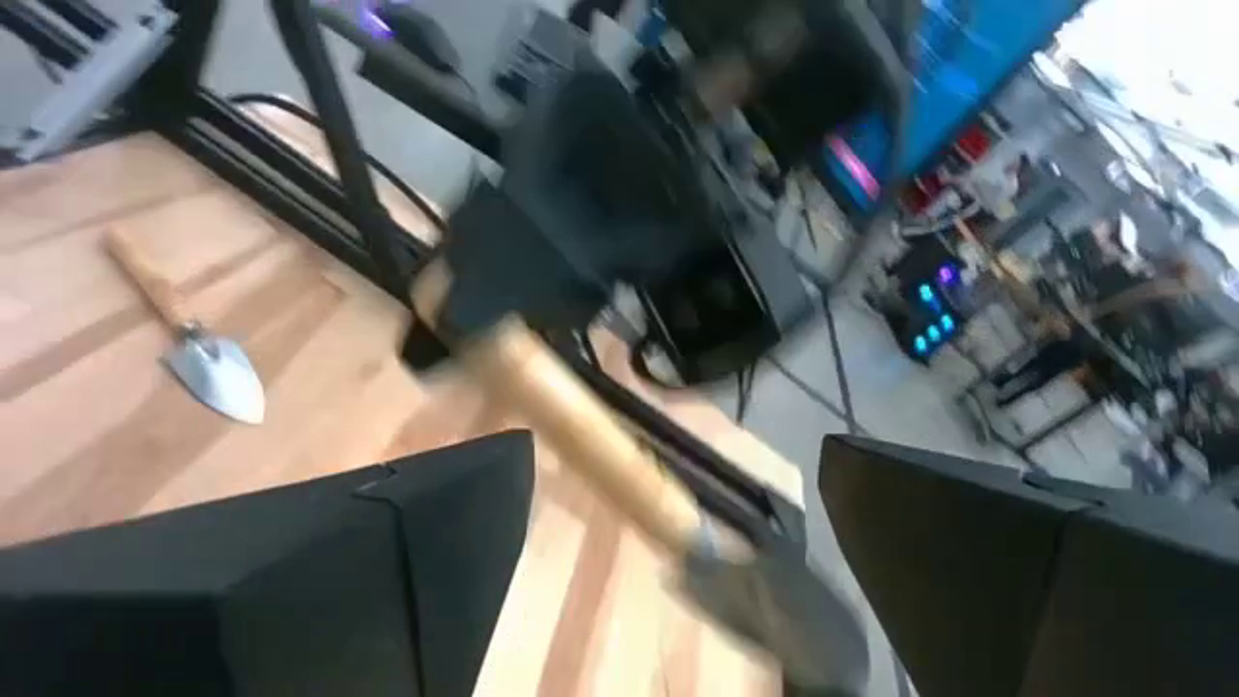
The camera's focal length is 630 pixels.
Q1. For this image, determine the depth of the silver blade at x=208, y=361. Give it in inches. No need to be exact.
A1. The z-distance from the camera to the silver blade at x=208, y=361 is 17 inches.

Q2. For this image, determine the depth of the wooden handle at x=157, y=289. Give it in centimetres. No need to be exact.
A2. In this image, the depth of the wooden handle at x=157, y=289 is roughly 44 centimetres.

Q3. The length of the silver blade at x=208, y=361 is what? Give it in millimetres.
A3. The true length of the silver blade at x=208, y=361, not its pixel size, is 71 millimetres.

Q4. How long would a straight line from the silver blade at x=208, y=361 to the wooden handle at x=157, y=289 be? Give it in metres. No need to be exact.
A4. As the crow flies, the silver blade at x=208, y=361 to the wooden handle at x=157, y=289 is 0.07 metres.

